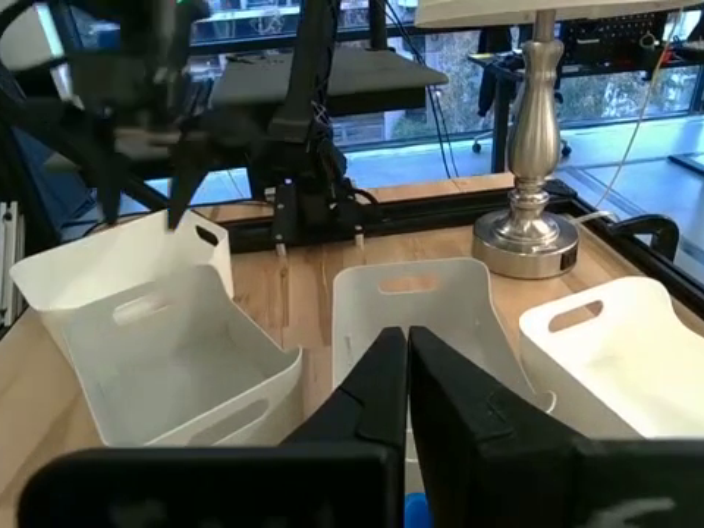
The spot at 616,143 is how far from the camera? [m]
approx. 3.514m

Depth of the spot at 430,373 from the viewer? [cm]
approx. 8.0cm

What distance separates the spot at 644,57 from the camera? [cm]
approx. 211.2cm

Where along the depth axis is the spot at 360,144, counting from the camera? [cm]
approx. 363.0cm

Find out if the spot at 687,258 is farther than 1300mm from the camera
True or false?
true

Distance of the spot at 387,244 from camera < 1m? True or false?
true

